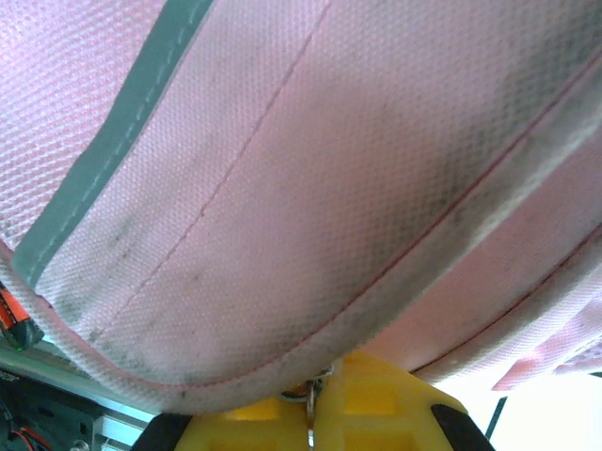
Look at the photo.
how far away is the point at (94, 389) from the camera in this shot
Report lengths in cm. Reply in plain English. In camera coordinates, the point at (94, 389) has a depth of 29.4 centimetres.
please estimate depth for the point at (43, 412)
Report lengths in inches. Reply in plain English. Relative to the camera, the point at (43, 412) sits at a depth of 11.9 inches.
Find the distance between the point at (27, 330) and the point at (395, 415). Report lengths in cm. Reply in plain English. The segment joining the point at (27, 330) and the point at (395, 415) has a length of 30.7 centimetres.
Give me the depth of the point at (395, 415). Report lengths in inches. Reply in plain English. The estimated depth of the point at (395, 415) from the camera is 2.4 inches.
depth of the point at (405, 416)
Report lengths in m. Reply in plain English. The estimated depth of the point at (405, 416) from the camera is 0.059 metres.
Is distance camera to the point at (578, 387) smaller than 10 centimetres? no
